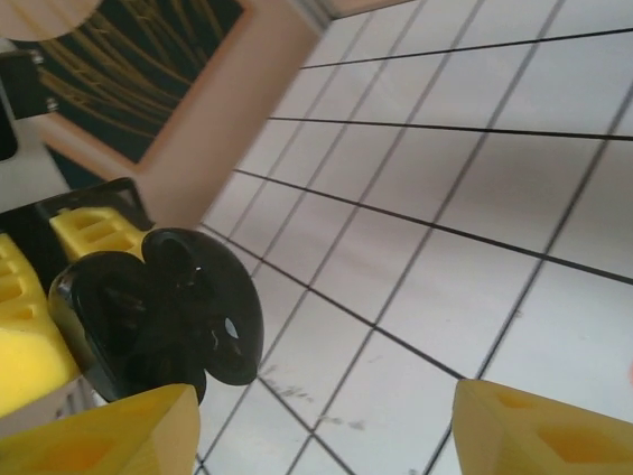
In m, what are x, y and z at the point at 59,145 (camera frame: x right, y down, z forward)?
(-0.362, -0.131, 0.621)

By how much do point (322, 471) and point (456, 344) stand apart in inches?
5.56

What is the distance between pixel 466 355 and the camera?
11.98 inches

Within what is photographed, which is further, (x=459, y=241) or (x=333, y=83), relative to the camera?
(x=333, y=83)

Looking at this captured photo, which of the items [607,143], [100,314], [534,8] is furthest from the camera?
[534,8]

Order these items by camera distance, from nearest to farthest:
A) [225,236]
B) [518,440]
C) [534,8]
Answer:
[518,440], [534,8], [225,236]

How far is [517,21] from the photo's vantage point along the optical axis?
1.431 feet

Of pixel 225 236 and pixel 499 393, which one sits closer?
pixel 499 393

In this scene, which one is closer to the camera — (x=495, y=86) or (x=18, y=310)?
(x=18, y=310)

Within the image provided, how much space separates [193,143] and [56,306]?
2.140 ft

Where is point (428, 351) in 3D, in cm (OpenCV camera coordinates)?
(8.3, 8.4, 32.6)

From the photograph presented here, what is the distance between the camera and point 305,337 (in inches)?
16.42

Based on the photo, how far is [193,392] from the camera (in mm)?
91

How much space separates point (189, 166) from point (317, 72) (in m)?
0.254

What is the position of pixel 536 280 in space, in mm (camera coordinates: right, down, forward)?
(149, 29, 299)

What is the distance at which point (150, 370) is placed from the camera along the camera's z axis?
10.7cm

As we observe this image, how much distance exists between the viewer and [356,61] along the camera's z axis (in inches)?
24.23

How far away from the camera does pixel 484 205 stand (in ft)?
1.171

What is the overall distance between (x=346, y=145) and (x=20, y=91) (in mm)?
396

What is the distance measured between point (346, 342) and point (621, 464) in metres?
0.327

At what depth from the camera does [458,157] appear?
401 mm

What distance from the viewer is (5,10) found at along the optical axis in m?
0.555

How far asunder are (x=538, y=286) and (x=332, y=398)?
0.596ft
